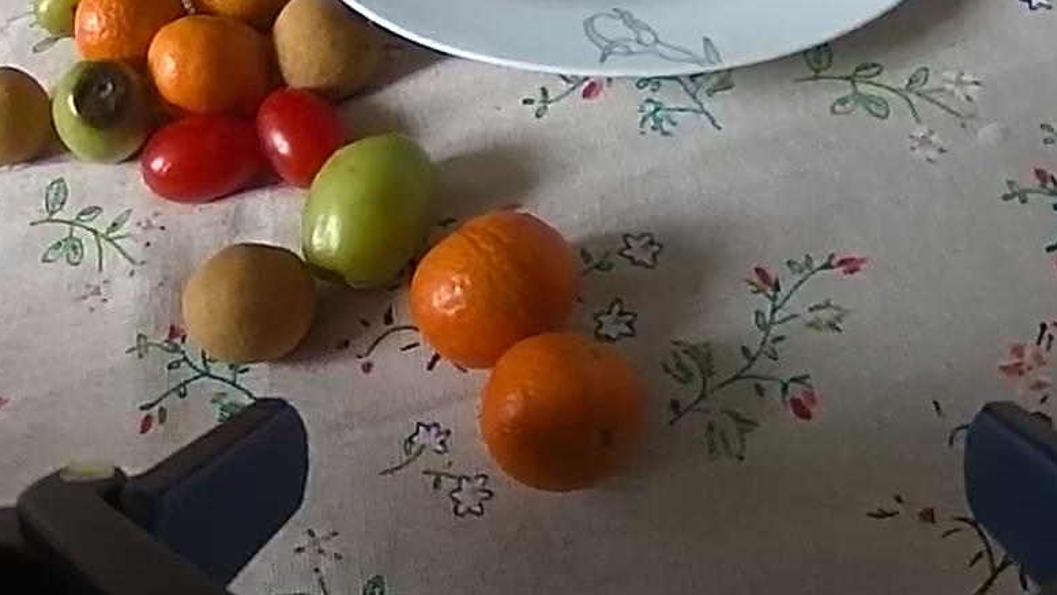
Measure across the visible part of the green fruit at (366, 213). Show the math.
Real span ≈ 3.4 cm
Edge pixels: (334, 275), (406, 137)
Span in the image = √((406 - 334)² + (275 - 137)²) = 156 px
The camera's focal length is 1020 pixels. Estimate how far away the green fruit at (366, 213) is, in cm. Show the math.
Depth = focal length × real span / span in the image = 1020 × 3.4 / 156 = 22.2 cm
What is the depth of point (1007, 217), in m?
0.22
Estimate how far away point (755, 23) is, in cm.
23.8
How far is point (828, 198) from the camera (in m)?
0.23
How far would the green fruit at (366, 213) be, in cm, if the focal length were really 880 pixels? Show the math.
Depth = focal length × real span / span in the image = 880 × 3.4 / 156 = 19.2 cm
